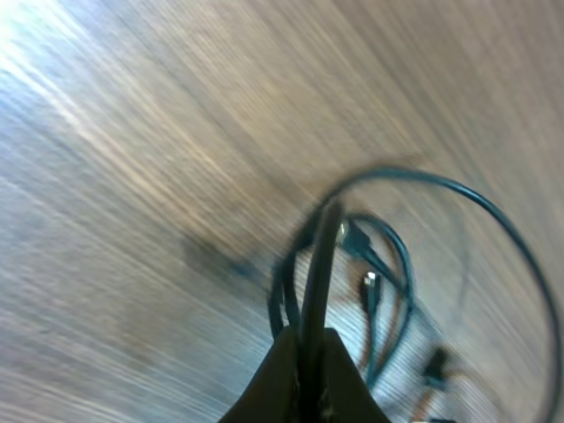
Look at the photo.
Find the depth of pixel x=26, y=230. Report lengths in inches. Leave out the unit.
6.4
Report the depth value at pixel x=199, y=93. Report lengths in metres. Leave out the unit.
0.179
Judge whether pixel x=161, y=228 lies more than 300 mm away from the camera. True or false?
False.
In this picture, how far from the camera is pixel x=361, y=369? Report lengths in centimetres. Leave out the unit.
24.7
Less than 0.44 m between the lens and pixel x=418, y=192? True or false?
True.
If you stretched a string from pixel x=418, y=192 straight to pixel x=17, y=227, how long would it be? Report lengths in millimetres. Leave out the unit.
212
